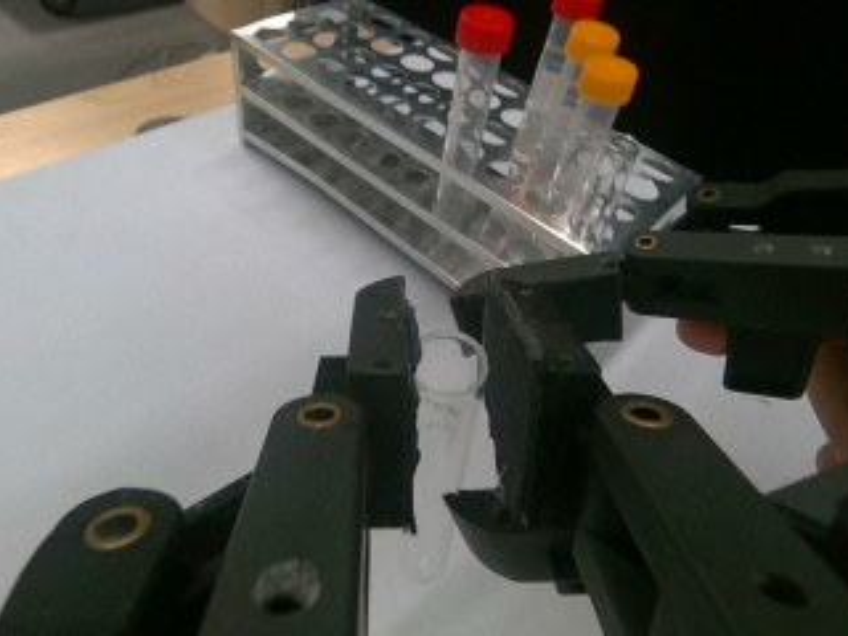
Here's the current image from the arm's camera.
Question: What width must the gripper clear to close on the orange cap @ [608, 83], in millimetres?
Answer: Roughly 21 mm

